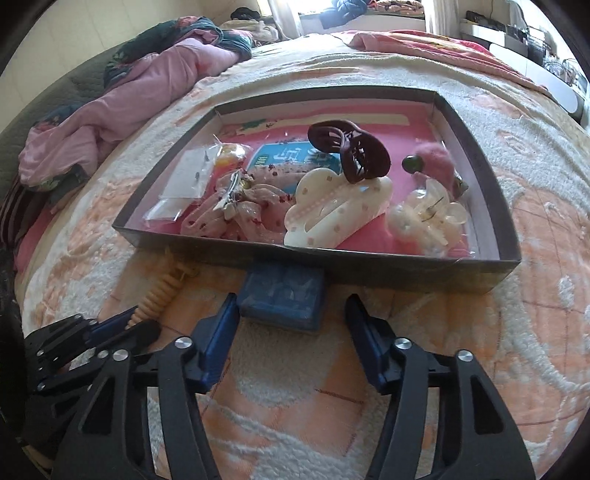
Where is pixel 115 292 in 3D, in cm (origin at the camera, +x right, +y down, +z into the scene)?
(-16.7, 4.7, 16.1)

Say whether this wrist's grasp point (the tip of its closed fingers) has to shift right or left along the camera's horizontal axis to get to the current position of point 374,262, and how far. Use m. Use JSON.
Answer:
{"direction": "right", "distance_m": 0.034}

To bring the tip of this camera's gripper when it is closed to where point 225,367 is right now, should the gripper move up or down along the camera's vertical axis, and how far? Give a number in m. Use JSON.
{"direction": "down", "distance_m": 0.033}

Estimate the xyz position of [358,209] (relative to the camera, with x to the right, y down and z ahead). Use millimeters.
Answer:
(37, -18, 121)

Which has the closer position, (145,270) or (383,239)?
(383,239)

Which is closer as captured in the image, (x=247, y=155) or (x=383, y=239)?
(x=383, y=239)

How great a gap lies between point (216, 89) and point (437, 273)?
0.673 meters

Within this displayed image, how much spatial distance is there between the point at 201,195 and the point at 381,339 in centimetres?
15.7

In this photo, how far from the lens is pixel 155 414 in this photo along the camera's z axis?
0.093 metres

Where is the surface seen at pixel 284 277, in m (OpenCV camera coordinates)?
(-0.004, 0.017, 0.110)

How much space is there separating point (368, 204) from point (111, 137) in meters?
0.817

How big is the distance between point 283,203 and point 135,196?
0.530ft

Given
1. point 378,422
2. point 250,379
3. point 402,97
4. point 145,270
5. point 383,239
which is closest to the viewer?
point 378,422

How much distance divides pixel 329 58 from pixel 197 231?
0.541m

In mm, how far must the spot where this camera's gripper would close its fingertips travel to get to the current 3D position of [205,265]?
73

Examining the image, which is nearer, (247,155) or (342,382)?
(342,382)

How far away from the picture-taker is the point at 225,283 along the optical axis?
0.145 meters

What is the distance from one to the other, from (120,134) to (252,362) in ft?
2.635

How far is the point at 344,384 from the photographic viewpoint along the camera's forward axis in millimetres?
93

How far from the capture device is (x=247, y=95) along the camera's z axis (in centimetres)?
38.4

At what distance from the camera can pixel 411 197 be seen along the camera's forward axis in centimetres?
11.8

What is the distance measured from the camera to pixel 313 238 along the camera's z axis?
0.385ft

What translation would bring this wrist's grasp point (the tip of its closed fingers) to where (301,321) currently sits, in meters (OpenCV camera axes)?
(0.003, -0.001, -0.032)

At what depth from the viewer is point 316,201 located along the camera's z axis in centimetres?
13.0

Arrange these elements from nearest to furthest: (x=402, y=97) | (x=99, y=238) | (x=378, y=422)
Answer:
1. (x=378, y=422)
2. (x=402, y=97)
3. (x=99, y=238)

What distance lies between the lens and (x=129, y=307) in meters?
0.148

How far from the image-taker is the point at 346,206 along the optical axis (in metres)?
0.122
